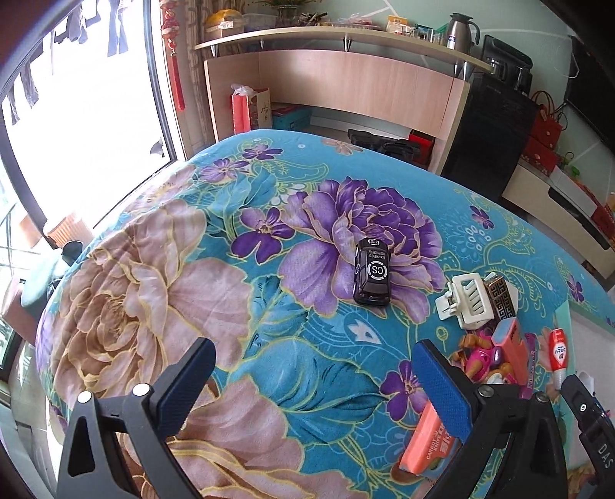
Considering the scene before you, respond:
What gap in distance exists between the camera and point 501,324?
6.40 inches

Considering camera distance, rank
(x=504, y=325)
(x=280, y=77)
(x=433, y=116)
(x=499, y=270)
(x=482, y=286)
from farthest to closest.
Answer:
(x=280, y=77), (x=433, y=116), (x=499, y=270), (x=482, y=286), (x=504, y=325)

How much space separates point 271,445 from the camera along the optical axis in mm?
130

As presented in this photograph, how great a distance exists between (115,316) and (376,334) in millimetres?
249

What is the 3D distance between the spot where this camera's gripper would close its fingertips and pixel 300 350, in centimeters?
5.2

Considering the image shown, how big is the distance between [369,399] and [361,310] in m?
0.08

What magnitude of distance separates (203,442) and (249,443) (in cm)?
3.6

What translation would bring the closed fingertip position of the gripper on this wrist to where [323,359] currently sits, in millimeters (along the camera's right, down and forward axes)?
(9, 32, 40)

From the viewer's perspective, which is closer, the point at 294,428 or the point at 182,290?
the point at 294,428

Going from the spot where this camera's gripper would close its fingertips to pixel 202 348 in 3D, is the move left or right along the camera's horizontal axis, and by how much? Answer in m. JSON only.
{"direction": "left", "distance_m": 0.050}

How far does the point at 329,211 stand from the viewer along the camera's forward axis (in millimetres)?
271

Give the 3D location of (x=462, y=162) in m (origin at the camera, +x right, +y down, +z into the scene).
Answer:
(0.772, -0.554, 0.937)

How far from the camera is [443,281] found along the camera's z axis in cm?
21.9

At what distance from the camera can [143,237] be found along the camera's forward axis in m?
0.22

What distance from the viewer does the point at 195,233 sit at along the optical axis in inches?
9.20

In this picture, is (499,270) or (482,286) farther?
(499,270)

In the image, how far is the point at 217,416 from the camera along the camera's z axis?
13.9 centimetres

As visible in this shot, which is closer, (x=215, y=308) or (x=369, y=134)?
(x=215, y=308)

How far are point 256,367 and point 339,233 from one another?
159 millimetres

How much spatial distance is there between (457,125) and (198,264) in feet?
3.08

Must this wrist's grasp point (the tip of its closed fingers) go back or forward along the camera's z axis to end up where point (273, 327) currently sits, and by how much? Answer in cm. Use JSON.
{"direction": "forward", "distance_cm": 5.3}

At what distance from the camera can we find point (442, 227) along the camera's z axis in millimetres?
266

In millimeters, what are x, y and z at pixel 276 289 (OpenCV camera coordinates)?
(-31, 17, 207)

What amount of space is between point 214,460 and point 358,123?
5.630 ft

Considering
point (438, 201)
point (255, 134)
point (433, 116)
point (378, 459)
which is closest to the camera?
point (378, 459)

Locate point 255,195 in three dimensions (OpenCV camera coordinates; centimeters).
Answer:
(-7.0, -9.5, 28.0)

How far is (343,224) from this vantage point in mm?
259
